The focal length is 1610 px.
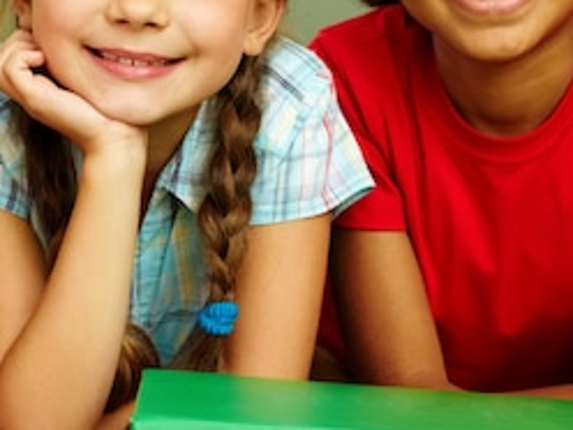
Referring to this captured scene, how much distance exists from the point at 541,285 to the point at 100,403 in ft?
1.86

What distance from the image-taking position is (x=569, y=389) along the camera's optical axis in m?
1.57

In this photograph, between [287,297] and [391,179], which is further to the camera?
[391,179]

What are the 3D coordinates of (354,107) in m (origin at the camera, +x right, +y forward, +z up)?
(0.07, 1.67, 0.11)

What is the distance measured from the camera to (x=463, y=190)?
1673 millimetres

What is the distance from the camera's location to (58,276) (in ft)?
4.23

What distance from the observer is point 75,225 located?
130 centimetres

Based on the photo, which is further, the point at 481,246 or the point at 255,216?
the point at 481,246

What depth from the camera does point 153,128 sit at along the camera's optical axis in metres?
1.52

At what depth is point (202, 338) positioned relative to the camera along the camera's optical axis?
147cm

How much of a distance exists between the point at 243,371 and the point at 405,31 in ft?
1.73

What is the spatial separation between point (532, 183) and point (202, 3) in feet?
1.50

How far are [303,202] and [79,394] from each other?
291 mm

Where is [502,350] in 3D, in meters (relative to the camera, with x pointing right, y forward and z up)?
(0.23, 1.70, -0.14)

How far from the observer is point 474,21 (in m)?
1.61

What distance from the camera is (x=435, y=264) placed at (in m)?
1.68

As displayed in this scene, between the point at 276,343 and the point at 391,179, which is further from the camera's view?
the point at 391,179

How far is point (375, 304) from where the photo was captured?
1600 millimetres

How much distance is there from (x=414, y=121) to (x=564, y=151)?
16cm

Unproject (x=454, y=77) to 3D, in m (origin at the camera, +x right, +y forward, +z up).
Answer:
(0.18, 1.69, 0.14)

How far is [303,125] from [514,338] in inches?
14.5
